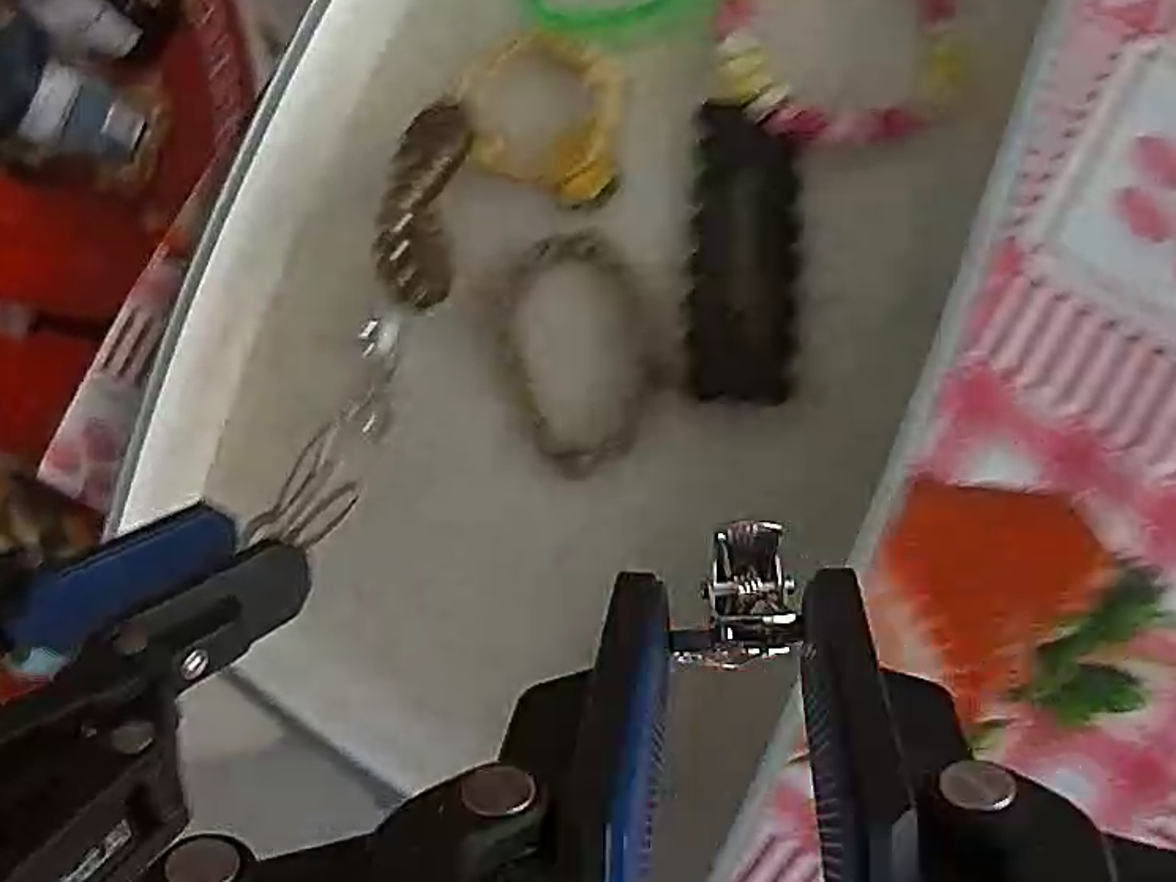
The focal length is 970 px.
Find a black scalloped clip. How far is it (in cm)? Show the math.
Location: (749, 234)
Edge pixels: (692, 252), (801, 256)
Size in pixels = √((801 − 692)² + (256 − 252)²) = 109 px
True size ≈ 2.7 cm
Depth = focal length × true size / size in pixels = 970 × 2.7 / 109 = 24.0 cm
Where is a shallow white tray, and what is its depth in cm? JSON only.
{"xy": [468, 583], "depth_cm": 24.8}
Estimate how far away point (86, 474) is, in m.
0.281
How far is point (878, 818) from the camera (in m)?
0.077
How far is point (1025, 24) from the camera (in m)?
0.228
